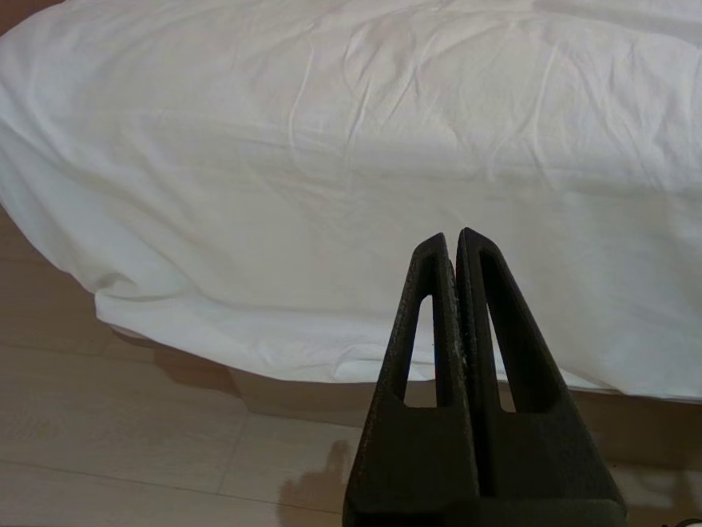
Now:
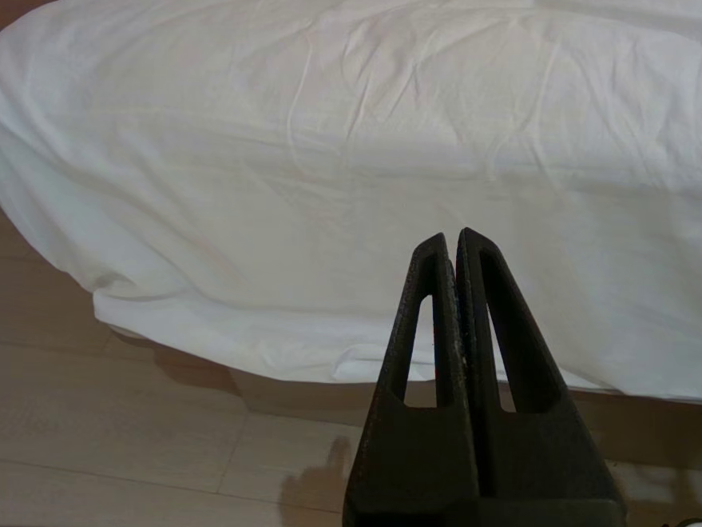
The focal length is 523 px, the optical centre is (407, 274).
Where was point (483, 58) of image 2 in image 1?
[483, 61]
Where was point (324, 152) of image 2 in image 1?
[325, 153]
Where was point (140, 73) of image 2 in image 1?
[144, 75]
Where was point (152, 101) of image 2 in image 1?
[155, 103]
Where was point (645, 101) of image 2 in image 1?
[643, 102]
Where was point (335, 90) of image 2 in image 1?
[336, 92]
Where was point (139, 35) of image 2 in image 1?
[142, 37]
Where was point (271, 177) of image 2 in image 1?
[272, 177]
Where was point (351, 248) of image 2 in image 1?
[352, 248]
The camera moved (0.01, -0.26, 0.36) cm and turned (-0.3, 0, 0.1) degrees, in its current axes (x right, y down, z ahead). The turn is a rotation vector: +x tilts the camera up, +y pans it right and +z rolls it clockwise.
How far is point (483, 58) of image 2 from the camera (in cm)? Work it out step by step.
Match in image 1: (483, 61)
Lens distortion: small
Corrected for the turn = (483, 61) rotated by (0.3, 0, -0.1) degrees = (483, 58)
Parallax in x = 483 - 483 = 0 px, too small to triangulate
Depth ~ 40.2 cm
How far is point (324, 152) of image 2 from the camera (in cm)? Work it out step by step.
Match in image 1: (325, 153)
Lens distortion: small
Corrected for the turn = (325, 153) rotated by (0.3, 0, -0.1) degrees = (325, 150)
Parallax in y = 150 - 152 = -2 px, too small to triangulate
Depth ~ 39.5 cm
